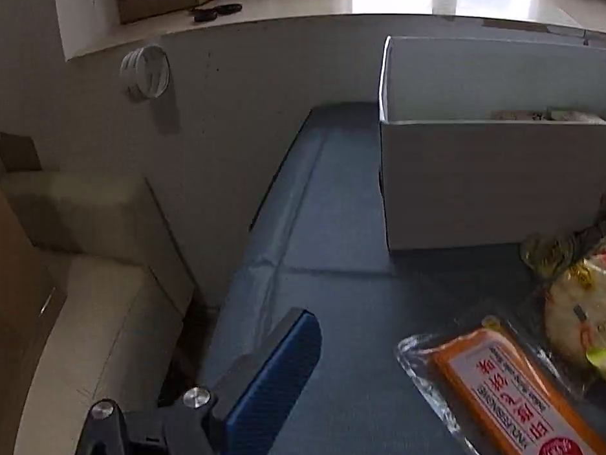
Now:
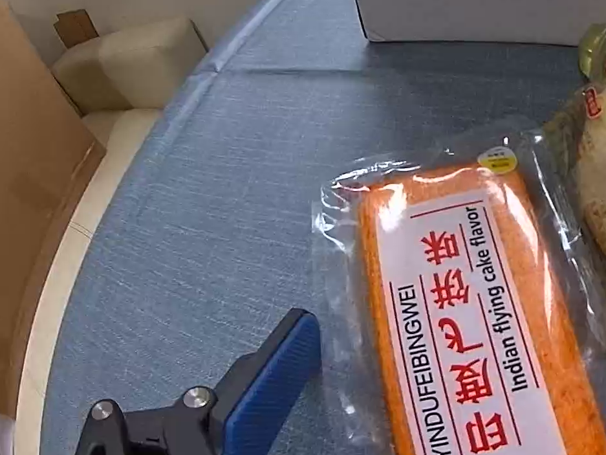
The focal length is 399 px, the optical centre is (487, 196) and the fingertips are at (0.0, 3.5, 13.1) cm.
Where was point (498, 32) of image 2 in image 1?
[468, 242]
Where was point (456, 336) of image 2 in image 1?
[509, 399]
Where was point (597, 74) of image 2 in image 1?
[536, 263]
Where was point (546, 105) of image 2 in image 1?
[506, 288]
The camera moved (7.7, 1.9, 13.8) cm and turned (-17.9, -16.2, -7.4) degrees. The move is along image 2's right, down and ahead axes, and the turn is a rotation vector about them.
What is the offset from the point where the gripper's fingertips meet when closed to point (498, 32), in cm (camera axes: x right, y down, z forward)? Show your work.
In image 1: (468, 242)
Lens distortion: small
With the camera's turn undone = (468, 242) rotated by (17.9, 16.2, 7.4) degrees = (586, 120)
Parallax in x = 586 - 498 = 88 px
Pixels from centre = 586 - 487 = 99 px
Depth = (focal length * move right - pixels from centre * move ahead) / parallax = (399 * 7.7 - 99 * 13.8) / 88 = (3072.3 - 1366.2) / 88 = 1706.1 / 88 = 19.4 cm
Right of the camera: about 0.6 cm
Down from the camera: about -8.4 cm
From the fingertips = (right, down, depth) - fingertips = (0.6, -8.4, 19.4) - (0.0, 3.5, 13.1) = (0.6, -11.9, 6.3) cm
Is that point where the fingertips would close? no
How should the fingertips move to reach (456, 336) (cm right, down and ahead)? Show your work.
In image 1: (509, 399)
Lens distortion: noticeable, but triangulation still works here
With the camera's turn undone = (509, 399) rotated by (17.9, 16.2, 7.4) degrees = (601, 273)
Parallax in x = 601 - 456 = 145 px
Pixels from centre = 601 - 487 = 114 px
Depth = (focal length * move right - pixels from centre * move ahead) / parallax = (399 * 7.7 - 114 * 13.8) / 145 = (3072.3 - 1573.2) / 145 = 1499.1 / 145 = 10.3 cm
Right of the camera: about -0.8 cm
Down from the camera: about 3.8 cm
From the fingertips = (right, down, depth) - fingertips = (-0.8, 3.8, 10.3) - (0.0, 3.5, 13.1) = (-0.8, 0.3, -2.8) cm
Is that point where the fingertips would close? maybe
